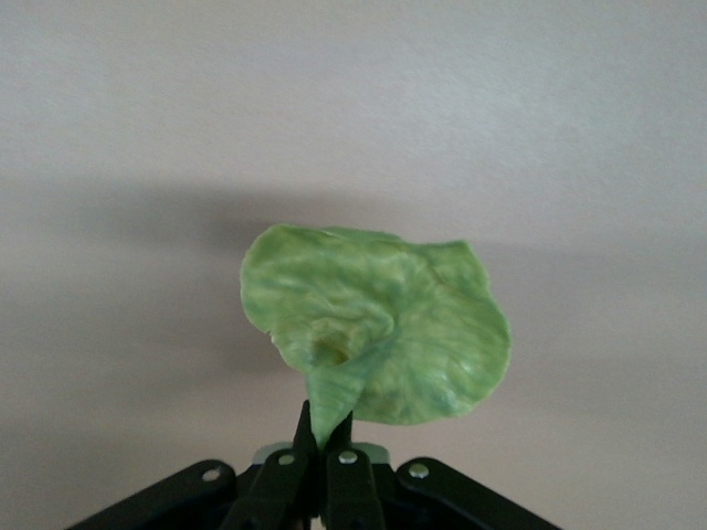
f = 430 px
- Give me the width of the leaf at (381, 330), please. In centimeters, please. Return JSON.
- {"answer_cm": 8.2}
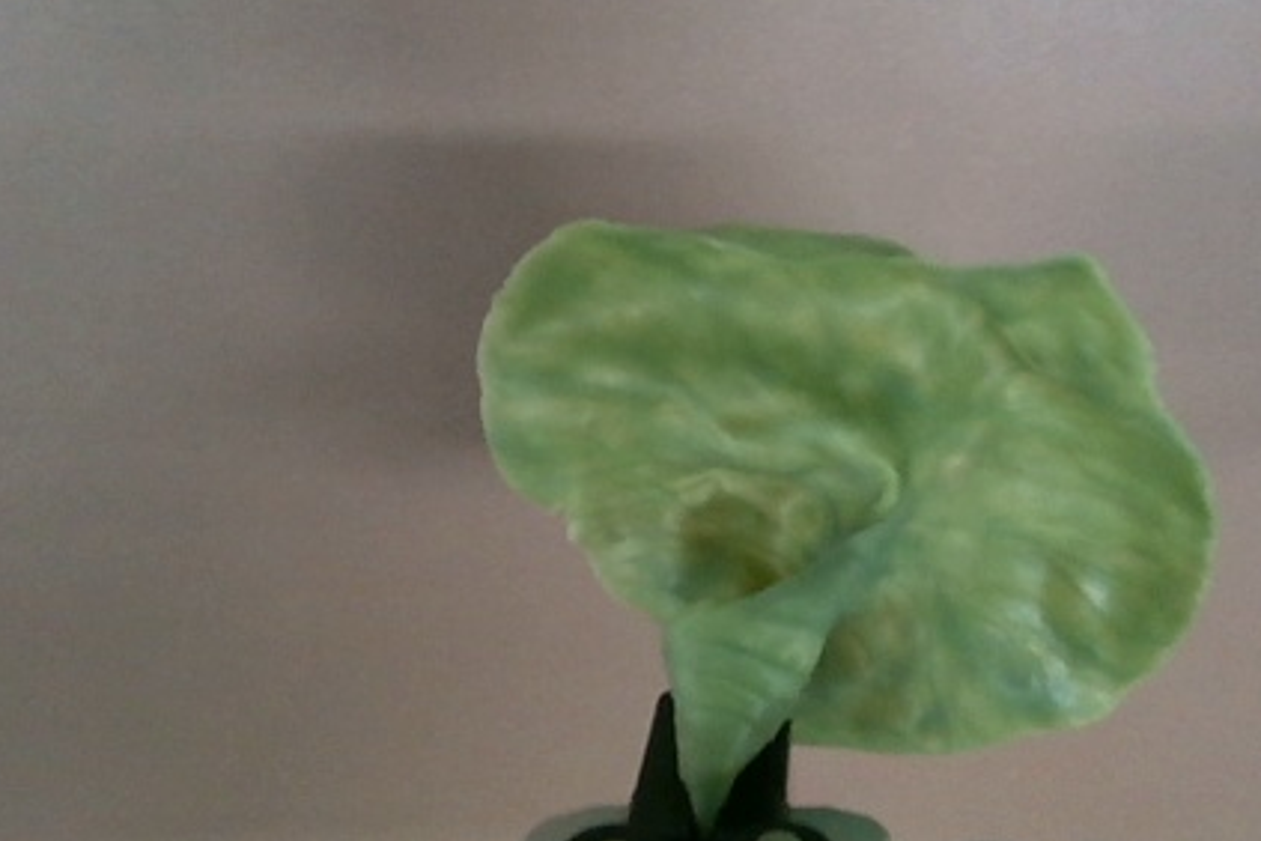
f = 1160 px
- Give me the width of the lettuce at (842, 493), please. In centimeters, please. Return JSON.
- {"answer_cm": 8.0}
